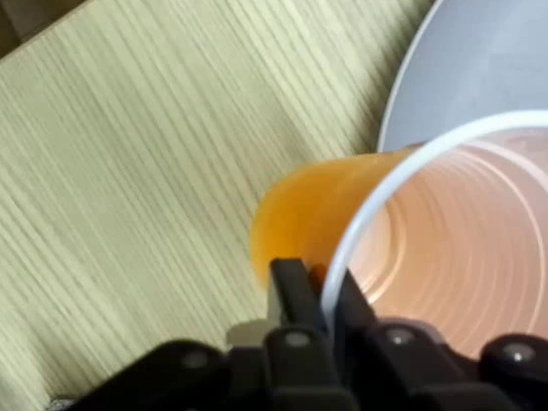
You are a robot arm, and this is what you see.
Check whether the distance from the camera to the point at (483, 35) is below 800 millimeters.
yes
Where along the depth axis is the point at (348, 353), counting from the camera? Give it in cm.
approx. 14.1 centimeters
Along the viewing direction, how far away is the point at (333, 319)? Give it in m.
approx. 0.149 meters
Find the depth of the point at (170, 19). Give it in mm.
approx. 298 millimeters
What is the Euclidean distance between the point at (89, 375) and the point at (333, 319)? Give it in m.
approx. 0.209 meters
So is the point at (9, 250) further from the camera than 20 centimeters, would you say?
yes
